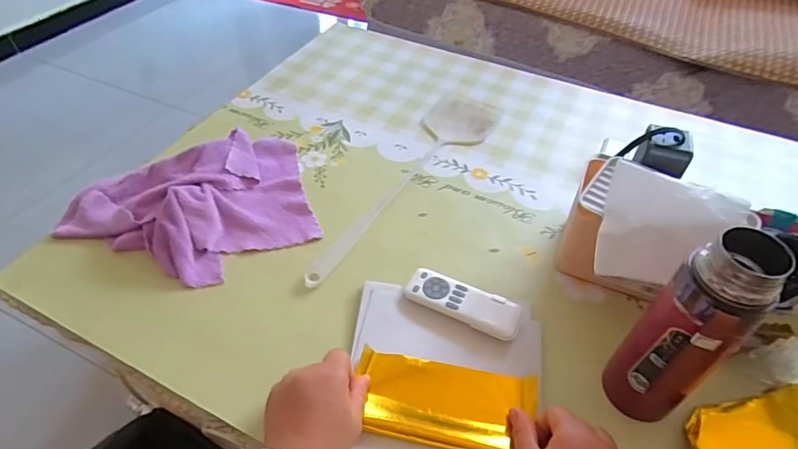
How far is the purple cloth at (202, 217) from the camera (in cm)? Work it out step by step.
Edge pixels: (54, 236), (292, 143)
Physical size ≈ 32.5 cm
Size in the image = √((292 - 54)² + (236 - 143)²) = 256 px
Focal length ≈ 480 px
Depth = focal length × physical size / size in the image = 480 × 32.5 / 256 = 60.9 cm
